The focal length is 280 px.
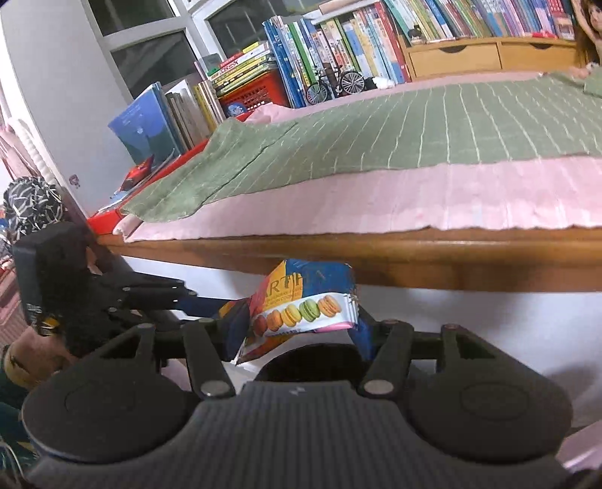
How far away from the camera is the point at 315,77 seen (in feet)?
2.24

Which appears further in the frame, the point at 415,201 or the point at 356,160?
the point at 356,160

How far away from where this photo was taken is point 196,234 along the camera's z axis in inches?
12.20

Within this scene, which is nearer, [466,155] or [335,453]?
[335,453]

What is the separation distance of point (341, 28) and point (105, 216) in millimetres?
739

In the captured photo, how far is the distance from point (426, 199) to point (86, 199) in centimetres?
80.3

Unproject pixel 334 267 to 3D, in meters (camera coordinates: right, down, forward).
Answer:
(0.017, 0.013, 0.130)

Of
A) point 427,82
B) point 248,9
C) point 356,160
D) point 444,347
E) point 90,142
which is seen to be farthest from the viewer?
point 248,9

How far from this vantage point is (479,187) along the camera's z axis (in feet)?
0.56

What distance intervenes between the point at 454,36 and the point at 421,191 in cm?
62.7

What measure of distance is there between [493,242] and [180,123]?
74.5 centimetres

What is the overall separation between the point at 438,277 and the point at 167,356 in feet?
0.58

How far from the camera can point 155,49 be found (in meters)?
0.76

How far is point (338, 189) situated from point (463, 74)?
0.54 metres

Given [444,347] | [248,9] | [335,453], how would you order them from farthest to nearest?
[248,9]
[444,347]
[335,453]

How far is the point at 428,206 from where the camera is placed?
17.9cm

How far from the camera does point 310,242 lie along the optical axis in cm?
21.8

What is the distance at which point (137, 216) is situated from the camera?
43.1cm

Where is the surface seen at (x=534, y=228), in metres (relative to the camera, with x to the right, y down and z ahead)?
(0.146, -0.007, 0.126)

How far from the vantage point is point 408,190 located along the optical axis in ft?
0.67

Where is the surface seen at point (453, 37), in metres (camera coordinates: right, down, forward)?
(0.381, -0.496, 0.468)

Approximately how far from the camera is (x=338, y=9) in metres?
0.54

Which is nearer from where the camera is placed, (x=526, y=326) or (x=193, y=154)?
(x=526, y=326)
